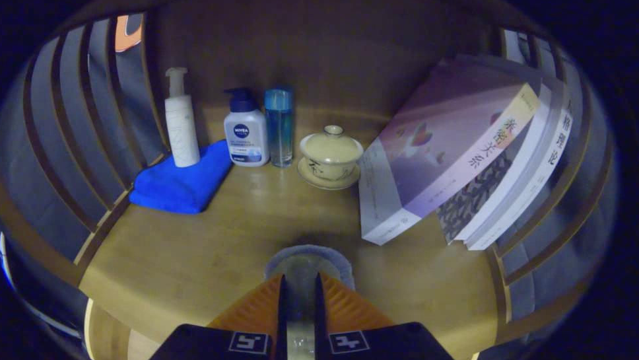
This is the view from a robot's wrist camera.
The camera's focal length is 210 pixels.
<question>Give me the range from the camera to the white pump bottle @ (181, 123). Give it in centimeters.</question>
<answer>It's about 25.9 cm away.</answer>
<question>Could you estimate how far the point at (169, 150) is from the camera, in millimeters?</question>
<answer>About 320 mm from the camera.</answer>
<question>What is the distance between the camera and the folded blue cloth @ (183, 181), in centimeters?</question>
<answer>Estimated at 24.4 cm.</answer>
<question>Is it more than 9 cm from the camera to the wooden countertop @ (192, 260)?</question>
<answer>yes</answer>
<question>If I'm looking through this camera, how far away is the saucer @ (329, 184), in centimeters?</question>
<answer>26.9 cm.</answer>
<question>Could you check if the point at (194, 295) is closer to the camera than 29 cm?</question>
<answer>yes</answer>
